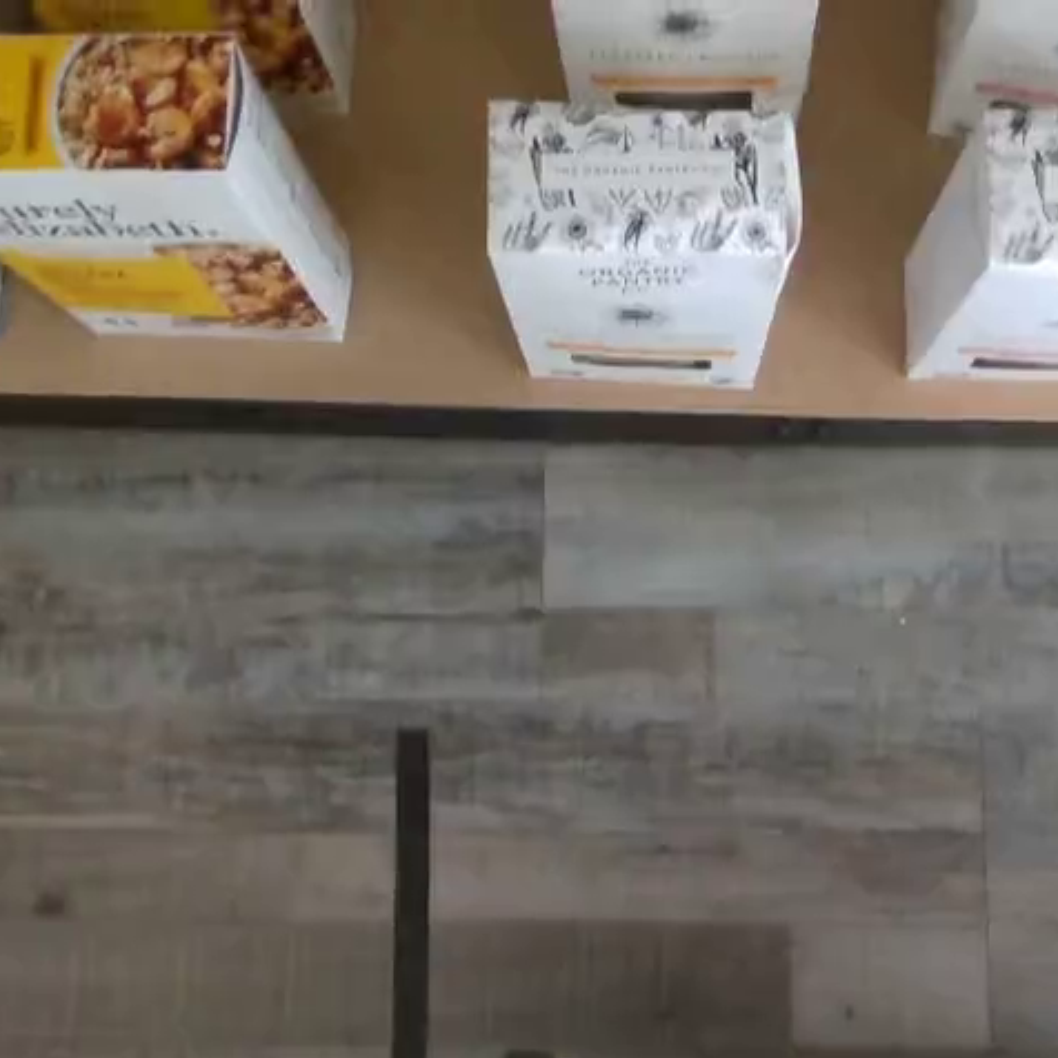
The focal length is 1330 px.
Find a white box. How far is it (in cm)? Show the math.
Position in the image: (645, 227)
Edges: (489, 239), (795, 252)
Apparent size = sqrt((795 - 489)**2 + (252 - 239)**2) = 306 px
Physical size ~ 12.1 cm
Distance = focal length * physical size / apparent size = 1330 * 12.1 / 306 = 52.6 cm
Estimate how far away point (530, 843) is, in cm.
74.0
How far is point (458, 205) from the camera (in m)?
0.72
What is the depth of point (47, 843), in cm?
74.1
